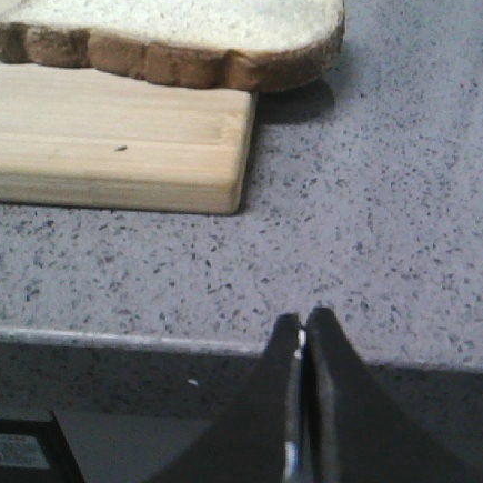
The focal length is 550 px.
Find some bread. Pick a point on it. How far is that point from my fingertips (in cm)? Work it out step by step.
Where the fingertips would meet: at (314, 353), depth ~ 11.7 cm
Bread: at (177, 17), depth ~ 24.0 cm
Forward = object depth - fingertip depth = 24.0 - 11.7 = 12.3 cm
Right of the fingertips ~ -5.7 cm
Down from the fingertips ~ -11.3 cm
Total distance = sqrt(forward**2 + right**2 + down**2) = sqrt(12.3**2 + (-5.7)**2 + (-11.3)**2) = 17.6 cm
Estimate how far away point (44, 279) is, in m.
0.167
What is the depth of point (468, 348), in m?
0.157
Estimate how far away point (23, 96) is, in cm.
21.7
